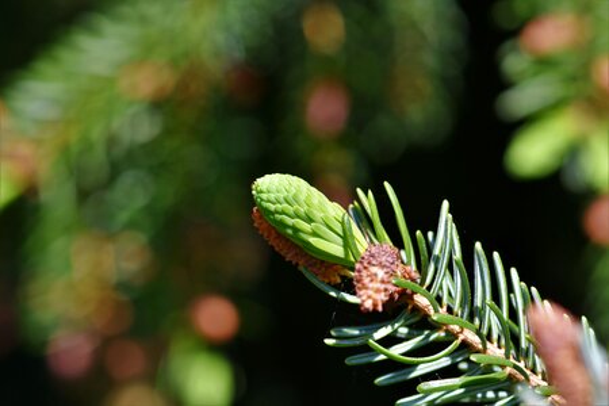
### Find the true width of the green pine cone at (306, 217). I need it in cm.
1.2 centimeters

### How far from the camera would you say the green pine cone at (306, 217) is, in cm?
30.5 centimeters

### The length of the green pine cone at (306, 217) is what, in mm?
27 millimeters

